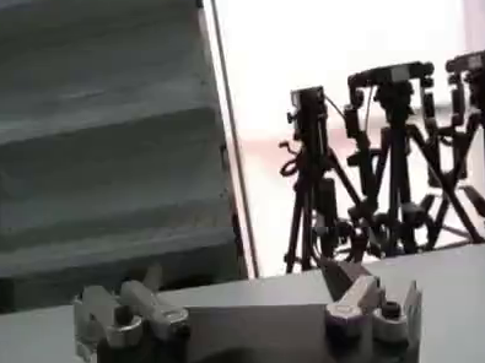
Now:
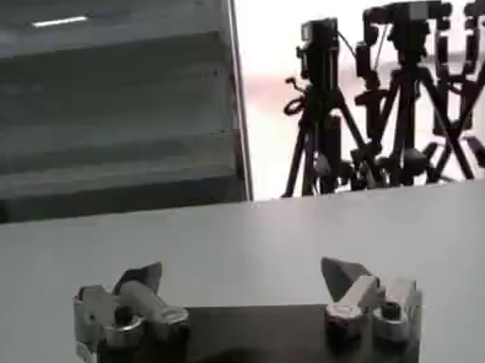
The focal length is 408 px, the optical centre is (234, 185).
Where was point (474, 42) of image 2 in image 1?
[459, 96]
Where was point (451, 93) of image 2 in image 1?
[442, 146]
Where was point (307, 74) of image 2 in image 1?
[299, 137]
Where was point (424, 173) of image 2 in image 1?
[423, 226]
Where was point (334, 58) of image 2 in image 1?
[323, 124]
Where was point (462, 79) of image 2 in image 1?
[451, 131]
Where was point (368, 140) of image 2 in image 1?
[364, 197]
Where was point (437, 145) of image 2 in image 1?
[434, 196]
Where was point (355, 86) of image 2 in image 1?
[346, 147]
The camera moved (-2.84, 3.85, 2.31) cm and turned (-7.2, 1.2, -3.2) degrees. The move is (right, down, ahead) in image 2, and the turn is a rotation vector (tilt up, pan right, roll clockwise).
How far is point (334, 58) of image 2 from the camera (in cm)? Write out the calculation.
Match in image 1: (323, 124)
Lens distortion: small
Corrected for the turn = (323, 124) rotated by (7.2, -1.2, 3.2) degrees = (321, 76)
Shift in y = 76 - 58 = 18 px
Pixels from centre = 76 - 185 = -109 px
Depth = (focal length · move down - pixels from centre · move ahead) / shift = (408 · 3.85 - (-109) · 2.31) / 18 = (1570.8 - (-251.79)) / 18 = 1822.59 / 18 = 101.3 cm
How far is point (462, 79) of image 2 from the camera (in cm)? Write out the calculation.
Match in image 1: (451, 131)
Lens distortion: small
Corrected for the turn = (451, 131) rotated by (7.2, -1.2, 3.2) degrees = (449, 91)
Shift in x = 449 - 462 = -13 px
Pixels from centre = 449 - 234 = 215 px
Depth = (focal length · move right - pixels from centre · move ahead) / shift = (408 · (-2.84) - 215 · 2.31) / (-13) = (-1158.72 - 496.65) / (-13) = -1655.37 / (-13) = 127.3 cm
